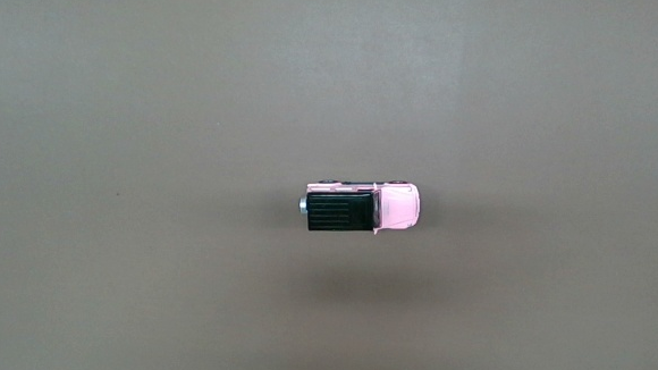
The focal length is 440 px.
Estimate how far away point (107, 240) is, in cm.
53.5
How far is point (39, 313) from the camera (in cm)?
56.1
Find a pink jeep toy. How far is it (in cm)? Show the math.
Pixel: (335, 205)
Opposite edges: (300, 207), (419, 207)
Size in the image = 419 - 300 = 119 px
Real size ≈ 12.9 cm
Depth = focal length × real size / size in the image = 440 × 12.9 / 119 = 47.7 cm
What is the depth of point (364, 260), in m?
0.53
